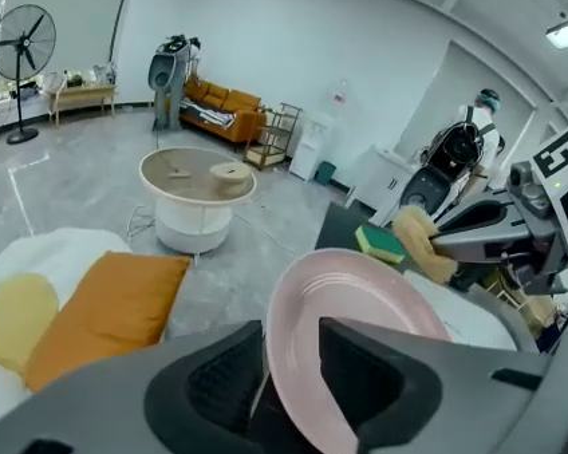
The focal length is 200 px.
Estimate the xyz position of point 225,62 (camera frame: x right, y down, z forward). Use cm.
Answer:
(-86.0, -243.1, 240.7)

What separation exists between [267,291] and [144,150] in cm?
183.9

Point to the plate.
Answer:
(351,287)

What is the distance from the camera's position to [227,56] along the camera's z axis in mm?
2360

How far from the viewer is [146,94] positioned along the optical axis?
2.612 m

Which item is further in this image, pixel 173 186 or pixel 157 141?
pixel 157 141

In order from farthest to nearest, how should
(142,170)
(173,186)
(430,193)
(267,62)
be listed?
(267,62)
(430,193)
(173,186)
(142,170)

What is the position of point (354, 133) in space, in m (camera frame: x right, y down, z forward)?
(0.914, -1.219, 2.396)

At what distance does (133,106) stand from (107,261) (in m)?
3.451

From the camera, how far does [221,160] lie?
47.05 inches

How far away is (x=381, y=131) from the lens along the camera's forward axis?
2.276 m

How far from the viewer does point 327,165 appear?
2583 millimetres

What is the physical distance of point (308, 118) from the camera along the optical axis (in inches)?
86.79

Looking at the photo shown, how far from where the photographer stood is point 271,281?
3.730ft

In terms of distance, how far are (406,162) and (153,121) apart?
3363mm

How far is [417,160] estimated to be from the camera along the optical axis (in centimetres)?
219.3

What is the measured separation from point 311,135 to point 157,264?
7.298ft

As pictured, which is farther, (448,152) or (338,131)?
(338,131)
